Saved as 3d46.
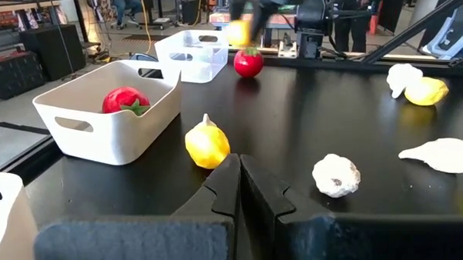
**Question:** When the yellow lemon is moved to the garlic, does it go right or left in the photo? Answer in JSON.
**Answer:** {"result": "right"}

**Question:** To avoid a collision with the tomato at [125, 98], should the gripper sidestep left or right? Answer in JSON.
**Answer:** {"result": "right"}

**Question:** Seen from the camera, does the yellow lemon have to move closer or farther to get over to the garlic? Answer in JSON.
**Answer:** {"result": "closer"}

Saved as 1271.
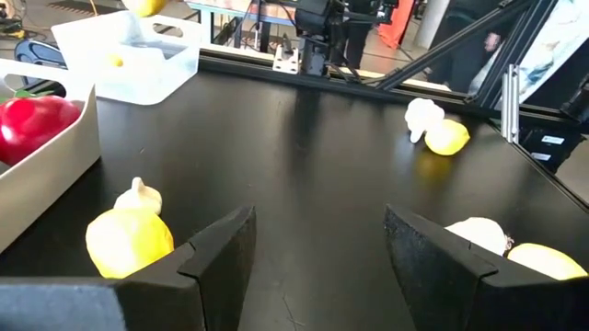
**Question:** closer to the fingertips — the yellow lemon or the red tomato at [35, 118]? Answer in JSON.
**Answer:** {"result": "red tomato"}

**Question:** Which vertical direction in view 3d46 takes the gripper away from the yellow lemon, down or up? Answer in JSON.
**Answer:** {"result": "down"}

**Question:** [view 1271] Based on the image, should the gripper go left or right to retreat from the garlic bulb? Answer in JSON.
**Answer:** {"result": "left"}

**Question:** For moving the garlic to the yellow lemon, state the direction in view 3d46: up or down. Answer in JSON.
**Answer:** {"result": "up"}

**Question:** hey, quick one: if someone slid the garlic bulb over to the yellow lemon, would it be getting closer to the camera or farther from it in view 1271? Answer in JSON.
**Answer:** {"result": "farther"}

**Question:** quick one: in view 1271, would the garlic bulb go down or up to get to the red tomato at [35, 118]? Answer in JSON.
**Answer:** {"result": "up"}

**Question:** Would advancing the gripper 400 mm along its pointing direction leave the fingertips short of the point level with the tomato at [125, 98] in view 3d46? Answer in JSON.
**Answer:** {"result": false}

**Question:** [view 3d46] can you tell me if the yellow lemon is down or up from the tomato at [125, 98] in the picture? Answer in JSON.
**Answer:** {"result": "up"}

